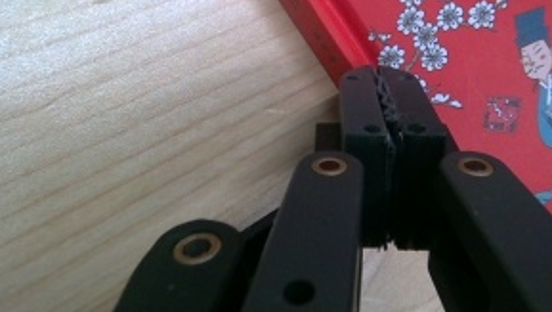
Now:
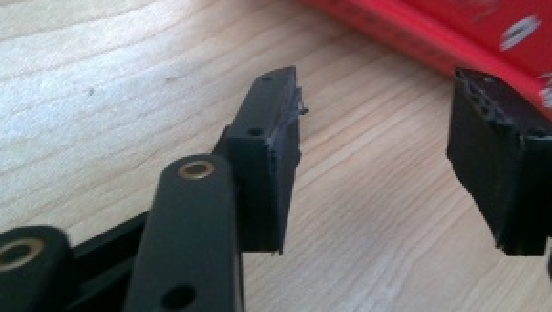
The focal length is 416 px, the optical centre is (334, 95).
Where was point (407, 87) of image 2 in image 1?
hidden
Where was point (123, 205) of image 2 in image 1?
[21, 154]
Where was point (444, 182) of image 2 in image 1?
hidden
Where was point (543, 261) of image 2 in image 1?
hidden
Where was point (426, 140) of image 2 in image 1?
hidden
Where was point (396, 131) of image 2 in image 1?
hidden
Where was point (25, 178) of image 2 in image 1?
out of view
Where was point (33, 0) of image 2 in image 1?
out of view
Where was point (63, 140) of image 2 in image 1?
out of view
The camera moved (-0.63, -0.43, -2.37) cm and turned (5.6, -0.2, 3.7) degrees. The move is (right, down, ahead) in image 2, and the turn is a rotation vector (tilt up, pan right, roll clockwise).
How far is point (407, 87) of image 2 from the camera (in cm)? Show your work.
Match in image 1: hidden, so can't triangulate
Depth ≈ 15.8 cm
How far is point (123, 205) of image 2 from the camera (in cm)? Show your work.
Match in image 1: (21, 154)
Lens distortion: small
With the camera's turn undone = (21, 154) rotated by (-5.6, 0.2, -3.7) degrees = (22, 217)
Parallax in x = 22 - 123 = -101 px
Pixels from centre = 22 - 334 = -312 px
Depth = (focal length · move right - pixels from centre · move ahead) / parallax = (416 · (-0.63) - (-312) · (-2.37)) / (-101) = (-262.08 - 739.44) / (-101) = -1001.52 / (-101) = 9.9 cm
